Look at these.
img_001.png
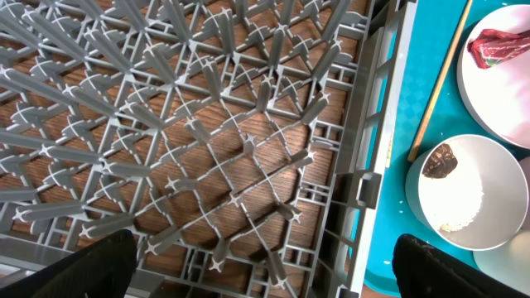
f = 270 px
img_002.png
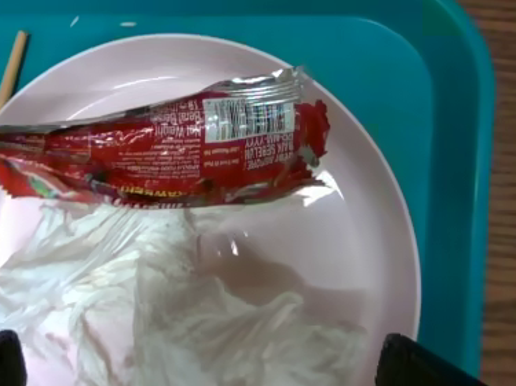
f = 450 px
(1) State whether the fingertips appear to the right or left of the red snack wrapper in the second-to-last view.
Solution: Left
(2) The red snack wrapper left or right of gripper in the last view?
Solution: Left
